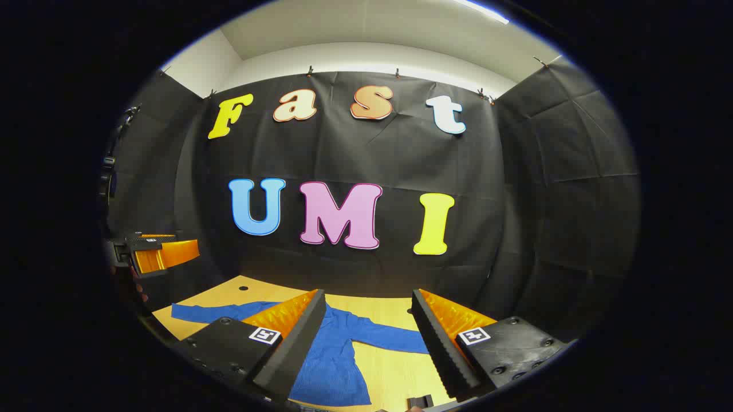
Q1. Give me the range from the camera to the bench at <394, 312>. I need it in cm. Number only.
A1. 70.3

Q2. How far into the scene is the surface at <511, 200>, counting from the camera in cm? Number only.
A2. 75.4

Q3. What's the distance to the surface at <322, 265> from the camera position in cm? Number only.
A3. 82.2

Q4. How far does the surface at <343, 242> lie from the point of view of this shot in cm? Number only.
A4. 80.8

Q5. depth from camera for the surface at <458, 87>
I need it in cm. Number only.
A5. 80.2

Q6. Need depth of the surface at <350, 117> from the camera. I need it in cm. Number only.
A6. 79.0

